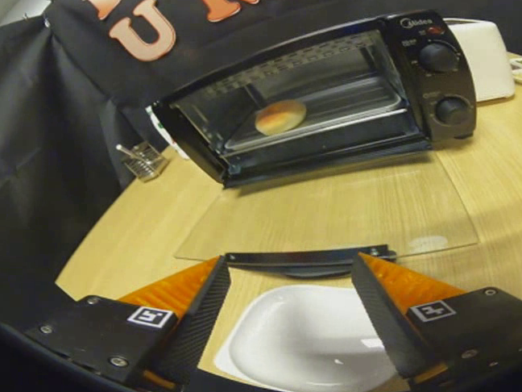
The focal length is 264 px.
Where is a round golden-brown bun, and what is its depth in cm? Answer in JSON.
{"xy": [280, 116], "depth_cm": 33.6}
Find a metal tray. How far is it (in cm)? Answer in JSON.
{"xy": [328, 110], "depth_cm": 32.2}
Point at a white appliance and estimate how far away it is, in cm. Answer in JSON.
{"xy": [483, 58], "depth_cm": 25.8}
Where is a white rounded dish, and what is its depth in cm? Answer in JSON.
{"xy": [305, 340], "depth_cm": 16.7}
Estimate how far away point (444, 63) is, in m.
0.18
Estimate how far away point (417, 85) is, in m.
0.21
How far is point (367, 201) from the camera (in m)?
0.27
